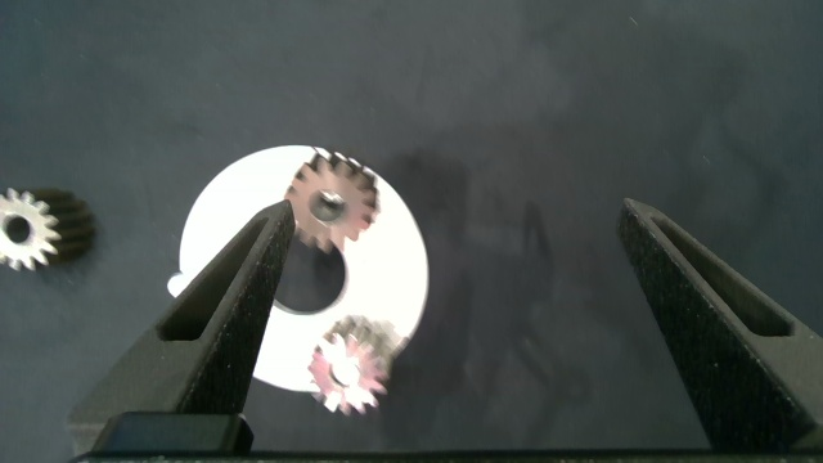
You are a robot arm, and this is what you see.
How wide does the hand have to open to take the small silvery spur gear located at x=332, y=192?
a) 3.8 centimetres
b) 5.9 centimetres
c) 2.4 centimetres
a) 3.8 centimetres
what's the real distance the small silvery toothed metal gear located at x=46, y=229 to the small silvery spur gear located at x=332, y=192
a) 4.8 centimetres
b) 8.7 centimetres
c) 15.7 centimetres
c) 15.7 centimetres
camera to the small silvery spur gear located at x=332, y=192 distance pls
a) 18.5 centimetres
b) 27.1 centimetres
a) 18.5 centimetres
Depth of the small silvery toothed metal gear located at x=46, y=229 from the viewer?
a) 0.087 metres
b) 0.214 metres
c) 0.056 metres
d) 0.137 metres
b) 0.214 metres
